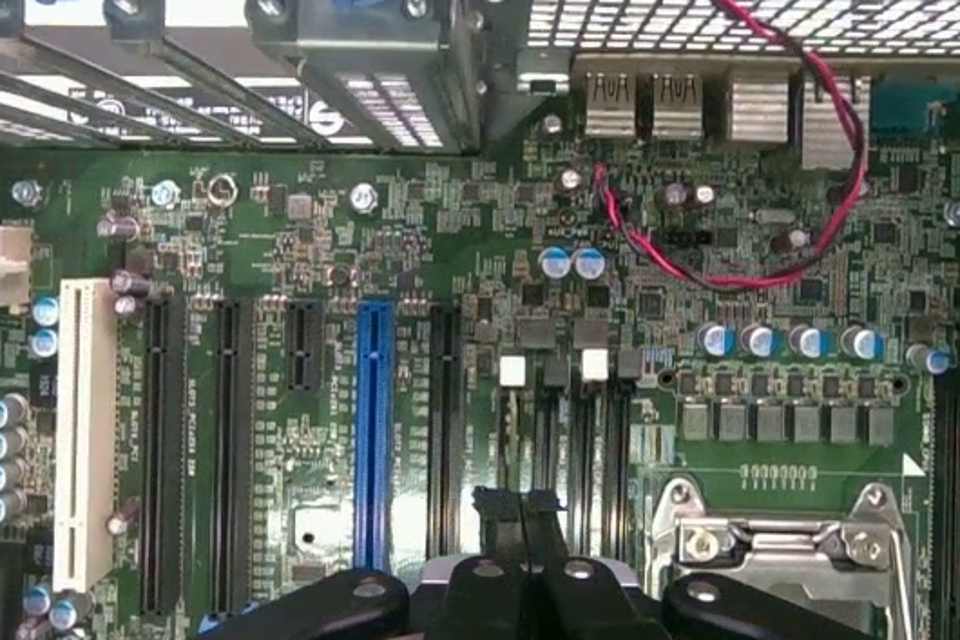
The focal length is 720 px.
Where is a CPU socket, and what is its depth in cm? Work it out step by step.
Pixel: (776, 546)
Endpoints: (657, 511), (911, 571)
Size in the image = √((911 − 657)² + (571 − 511)²) = 261 px
True size ≈ 7.3 cm
Distance from the camera = focal length × true size ÷ size in the image = 720 × 7.3 ÷ 261 = 20.1 cm
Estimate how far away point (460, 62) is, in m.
0.12
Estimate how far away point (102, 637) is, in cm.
20.7
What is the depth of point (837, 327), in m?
0.20
